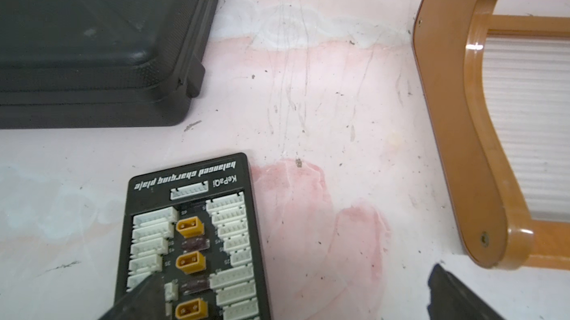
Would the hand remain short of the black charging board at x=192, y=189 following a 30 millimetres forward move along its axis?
Yep

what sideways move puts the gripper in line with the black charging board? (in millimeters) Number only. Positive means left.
59

